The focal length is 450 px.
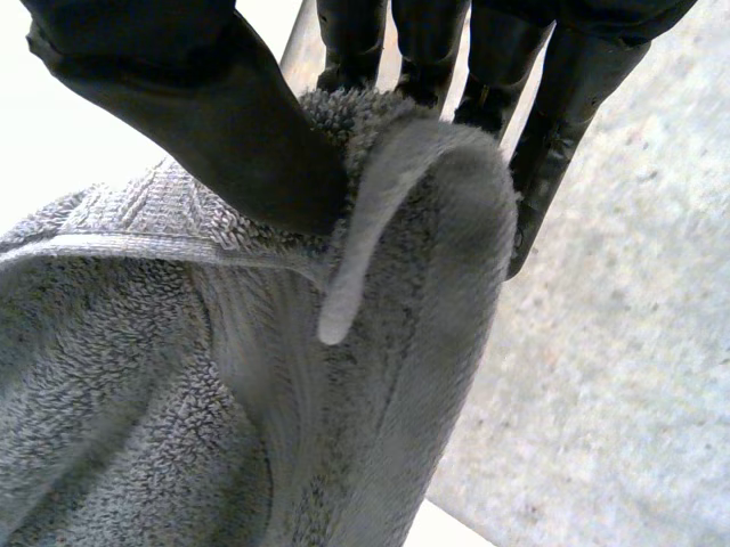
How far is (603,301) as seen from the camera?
0.619 m

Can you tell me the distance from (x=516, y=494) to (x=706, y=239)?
429 mm

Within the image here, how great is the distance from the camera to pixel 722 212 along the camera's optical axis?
1.853 feet

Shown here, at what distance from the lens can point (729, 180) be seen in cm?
56.5

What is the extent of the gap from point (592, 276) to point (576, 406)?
0.599 ft

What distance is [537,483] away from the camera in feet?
2.067

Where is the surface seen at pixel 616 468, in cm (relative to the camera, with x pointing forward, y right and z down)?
(58.7, 33.7, 26.3)

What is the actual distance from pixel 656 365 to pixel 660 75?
15.64 inches

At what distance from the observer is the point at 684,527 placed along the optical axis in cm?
54.6

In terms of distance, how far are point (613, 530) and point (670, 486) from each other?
93mm

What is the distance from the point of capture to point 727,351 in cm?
54.5

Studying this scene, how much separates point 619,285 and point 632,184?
143mm

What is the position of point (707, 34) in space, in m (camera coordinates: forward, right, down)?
(0.596, 0.463, -0.315)

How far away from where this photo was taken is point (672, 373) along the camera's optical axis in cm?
57.0

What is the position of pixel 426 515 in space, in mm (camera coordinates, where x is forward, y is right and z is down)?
(661, 96, 364)

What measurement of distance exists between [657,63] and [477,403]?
0.551m

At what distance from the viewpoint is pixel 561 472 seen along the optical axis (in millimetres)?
617

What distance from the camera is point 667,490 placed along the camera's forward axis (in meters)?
0.557
